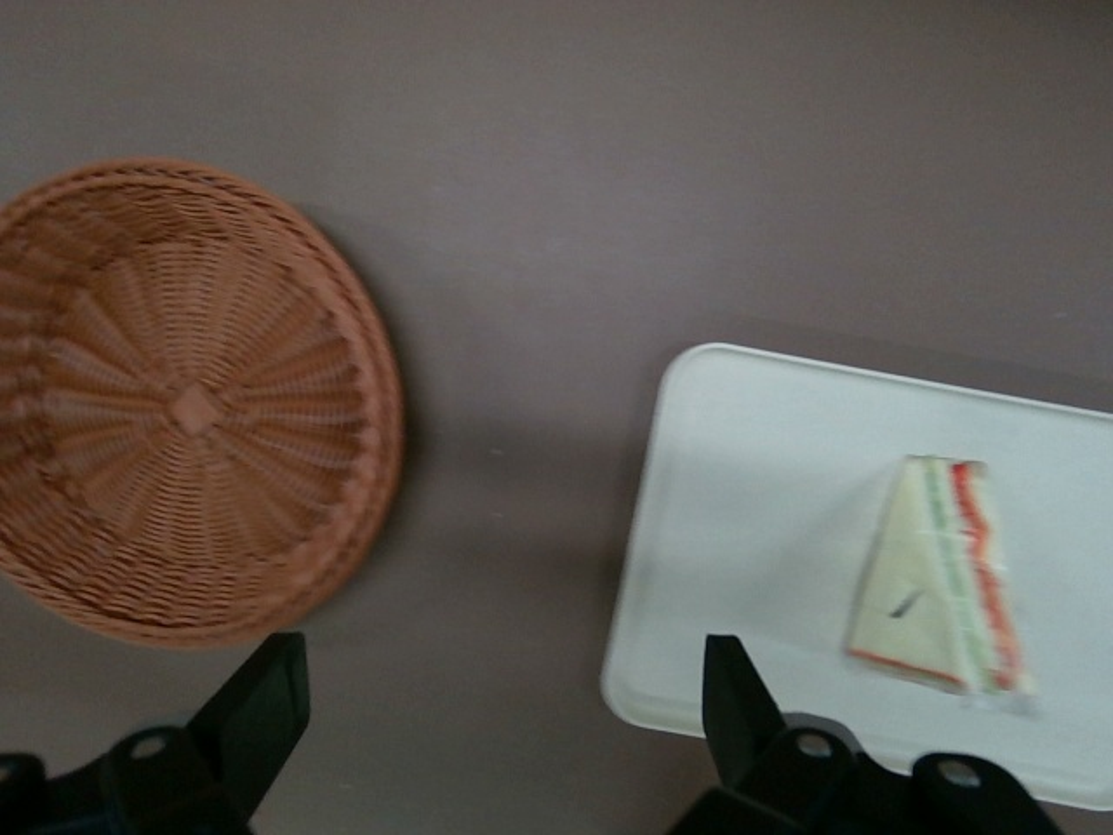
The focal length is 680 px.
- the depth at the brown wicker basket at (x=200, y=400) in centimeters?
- Estimated at 43.6 cm.
